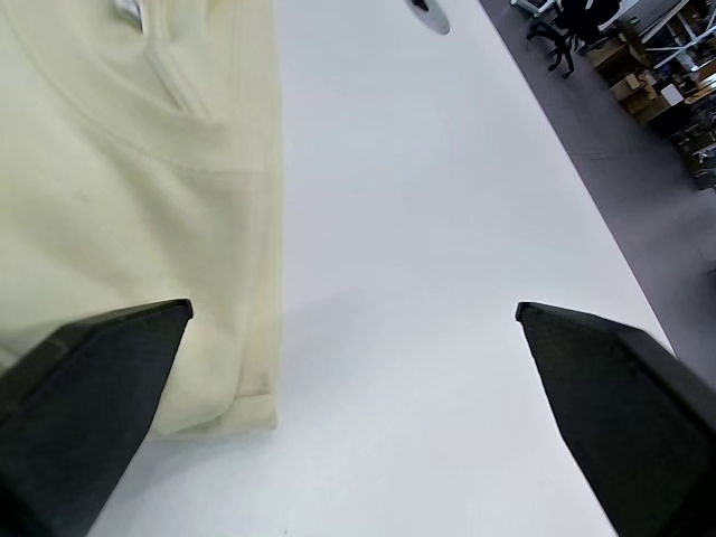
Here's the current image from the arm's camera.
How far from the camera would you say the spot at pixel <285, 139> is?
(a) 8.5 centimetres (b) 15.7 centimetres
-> (b)
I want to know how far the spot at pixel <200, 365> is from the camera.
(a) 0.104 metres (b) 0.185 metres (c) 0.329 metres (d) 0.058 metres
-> (a)
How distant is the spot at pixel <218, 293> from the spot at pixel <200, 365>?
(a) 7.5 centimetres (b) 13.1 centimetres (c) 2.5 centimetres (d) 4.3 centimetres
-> (c)
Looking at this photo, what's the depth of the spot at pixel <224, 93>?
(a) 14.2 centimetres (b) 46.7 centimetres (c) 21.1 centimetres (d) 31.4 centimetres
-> (a)
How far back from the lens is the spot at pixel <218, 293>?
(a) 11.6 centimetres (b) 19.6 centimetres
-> (a)
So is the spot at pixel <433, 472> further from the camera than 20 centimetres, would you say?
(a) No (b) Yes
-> (a)
